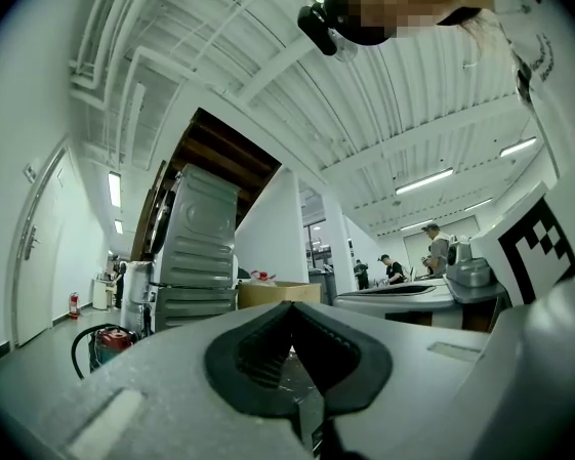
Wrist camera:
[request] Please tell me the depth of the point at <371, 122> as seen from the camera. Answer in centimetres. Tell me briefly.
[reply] The point at <371, 122> sits 155 cm from the camera.
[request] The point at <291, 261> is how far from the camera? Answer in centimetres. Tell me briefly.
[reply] The distance between the lens and the point at <291, 261> is 170 cm.
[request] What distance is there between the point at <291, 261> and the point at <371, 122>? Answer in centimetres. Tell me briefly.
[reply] The point at <371, 122> lies at a distance from the point at <291, 261> of about 197 cm.
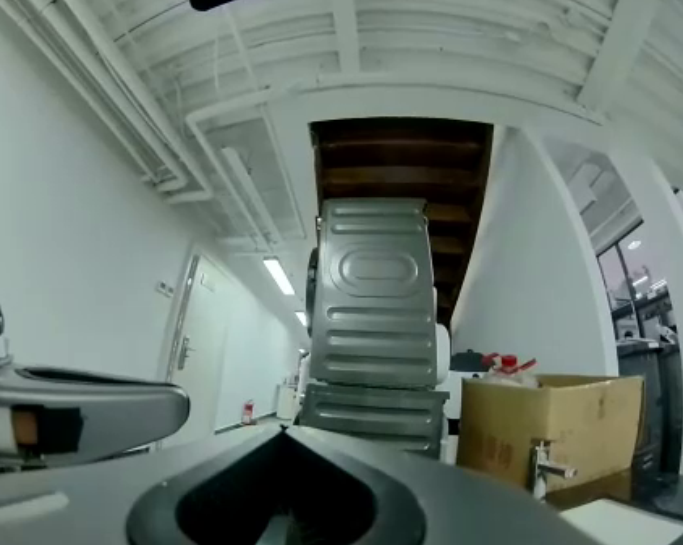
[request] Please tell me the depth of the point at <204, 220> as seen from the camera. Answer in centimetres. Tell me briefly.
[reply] The point at <204, 220> sits 235 cm from the camera.
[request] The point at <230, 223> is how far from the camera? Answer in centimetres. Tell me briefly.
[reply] The distance between the lens and the point at <230, 223> is 253 cm.
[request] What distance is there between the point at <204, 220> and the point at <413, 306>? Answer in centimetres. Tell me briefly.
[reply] The point at <413, 306> lies at a distance from the point at <204, 220> of about 233 cm.
